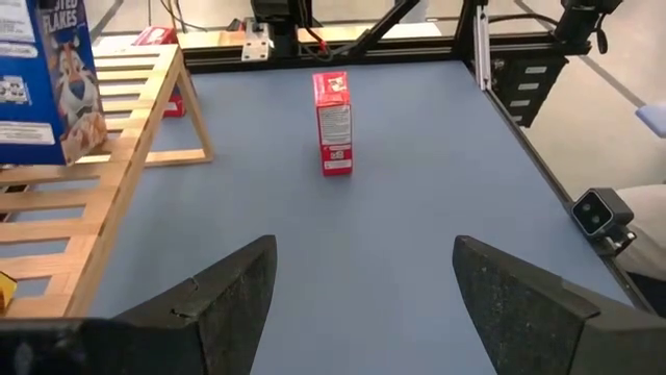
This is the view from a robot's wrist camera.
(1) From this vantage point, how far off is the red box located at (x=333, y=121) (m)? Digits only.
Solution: 0.397
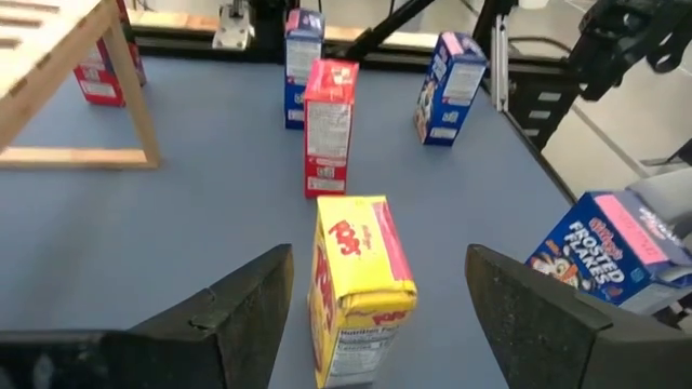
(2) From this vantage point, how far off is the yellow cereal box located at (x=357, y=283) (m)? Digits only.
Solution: 0.164
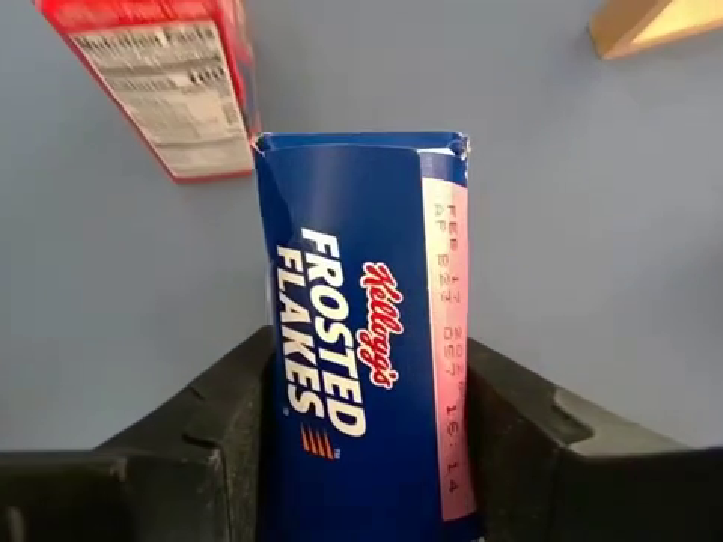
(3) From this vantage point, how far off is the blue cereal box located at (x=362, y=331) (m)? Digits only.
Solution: 0.076
